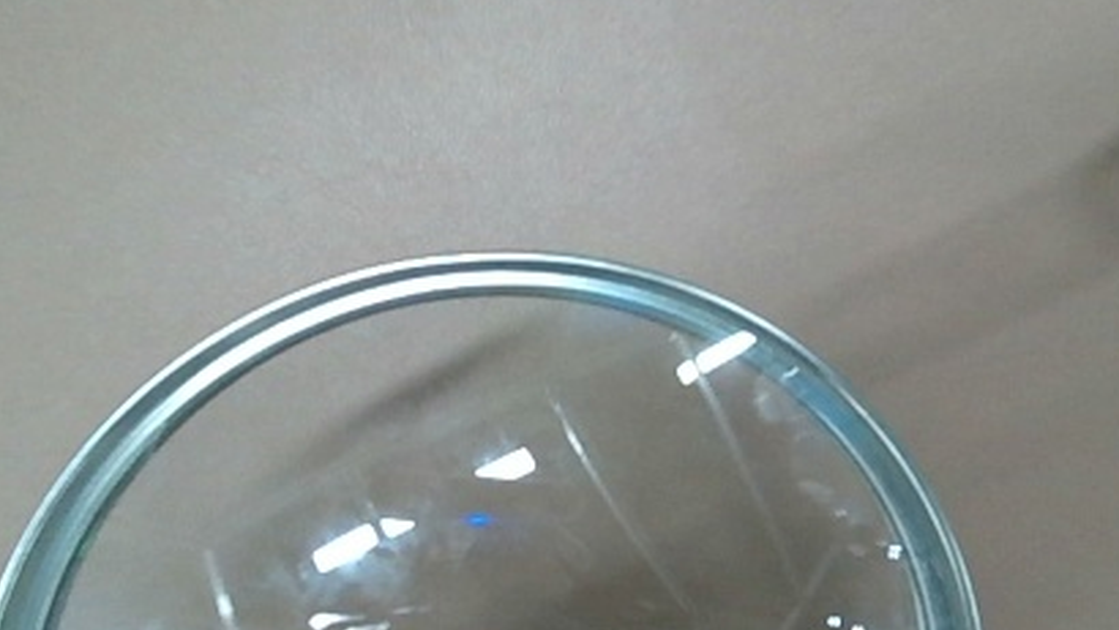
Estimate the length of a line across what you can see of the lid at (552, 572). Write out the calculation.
Real size ≈ 16.4 cm
Opposite edges: (1, 587), (958, 561)
Size in pixels = √((958 - 1)² + (587 - 561)²) = 957 px
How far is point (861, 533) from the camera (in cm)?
25.6
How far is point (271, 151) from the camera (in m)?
0.270
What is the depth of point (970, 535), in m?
0.286
